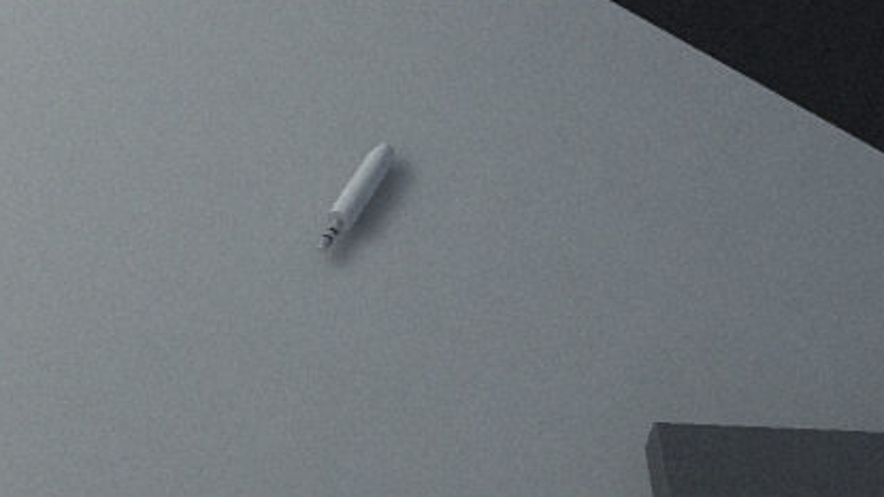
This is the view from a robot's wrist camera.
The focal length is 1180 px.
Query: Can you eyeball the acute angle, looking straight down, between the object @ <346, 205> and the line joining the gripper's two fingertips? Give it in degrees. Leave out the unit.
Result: 70
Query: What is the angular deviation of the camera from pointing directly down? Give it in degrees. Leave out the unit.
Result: 45
